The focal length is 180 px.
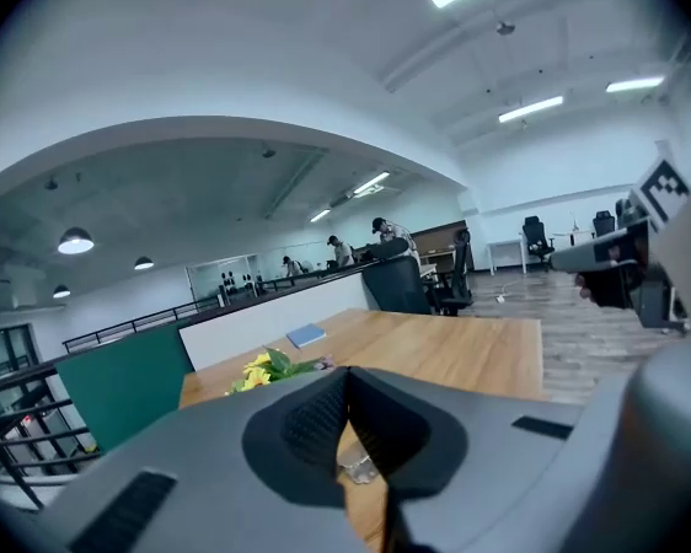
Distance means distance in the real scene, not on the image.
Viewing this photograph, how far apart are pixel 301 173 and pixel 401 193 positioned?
9.468ft

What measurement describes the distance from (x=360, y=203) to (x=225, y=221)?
422.6cm

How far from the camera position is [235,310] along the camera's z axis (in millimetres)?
789

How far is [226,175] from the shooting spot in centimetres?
332.8

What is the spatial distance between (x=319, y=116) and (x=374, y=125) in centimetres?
76.1

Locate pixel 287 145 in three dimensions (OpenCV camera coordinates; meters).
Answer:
(-1.122, -2.528, 3.042)

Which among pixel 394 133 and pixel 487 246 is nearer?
pixel 394 133

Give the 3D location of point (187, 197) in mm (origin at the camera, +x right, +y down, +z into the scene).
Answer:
(-3781, -1898, 3431)

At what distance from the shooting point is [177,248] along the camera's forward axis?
4.09m

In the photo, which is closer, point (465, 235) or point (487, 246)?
point (465, 235)

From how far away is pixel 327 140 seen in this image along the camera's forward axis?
4.557 feet

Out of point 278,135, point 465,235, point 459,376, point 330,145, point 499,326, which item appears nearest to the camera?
point 459,376

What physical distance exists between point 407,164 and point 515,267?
3.60 meters

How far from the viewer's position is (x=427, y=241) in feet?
16.33

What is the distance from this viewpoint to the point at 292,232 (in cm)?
543.3

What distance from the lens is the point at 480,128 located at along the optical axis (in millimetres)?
2798

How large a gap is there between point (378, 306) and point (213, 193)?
4.83 meters

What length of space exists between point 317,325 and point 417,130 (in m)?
3.20

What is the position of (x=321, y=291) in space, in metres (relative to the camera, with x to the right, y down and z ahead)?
(-0.144, 0.093, 1.101)

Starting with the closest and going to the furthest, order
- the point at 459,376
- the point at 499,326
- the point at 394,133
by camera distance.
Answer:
the point at 459,376, the point at 499,326, the point at 394,133

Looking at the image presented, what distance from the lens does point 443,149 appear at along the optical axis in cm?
297.3

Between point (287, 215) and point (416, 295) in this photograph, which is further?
point (287, 215)

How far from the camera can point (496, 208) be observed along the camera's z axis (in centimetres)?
339.8
